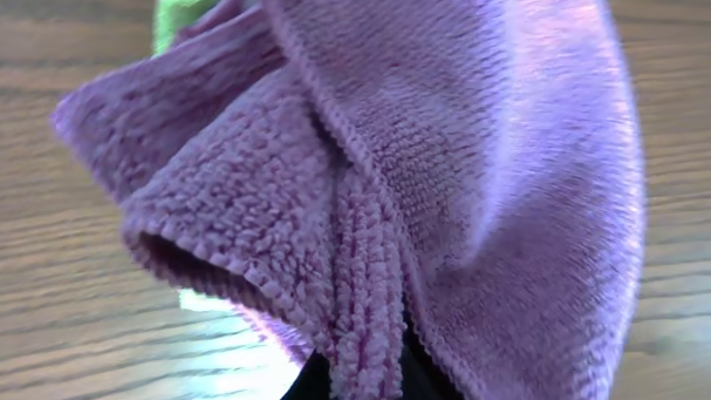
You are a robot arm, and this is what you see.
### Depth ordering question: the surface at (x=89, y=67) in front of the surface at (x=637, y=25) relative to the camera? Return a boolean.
True

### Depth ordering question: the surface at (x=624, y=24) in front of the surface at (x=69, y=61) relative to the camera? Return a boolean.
False

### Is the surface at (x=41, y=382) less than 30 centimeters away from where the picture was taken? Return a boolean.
True

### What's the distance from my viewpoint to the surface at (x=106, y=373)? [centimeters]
18.4

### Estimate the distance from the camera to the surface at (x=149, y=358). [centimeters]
18.6

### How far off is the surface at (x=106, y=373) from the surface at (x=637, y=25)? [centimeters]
33.8

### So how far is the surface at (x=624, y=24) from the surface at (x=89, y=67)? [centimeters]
27.9

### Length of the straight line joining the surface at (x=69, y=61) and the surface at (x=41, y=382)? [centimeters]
15.0

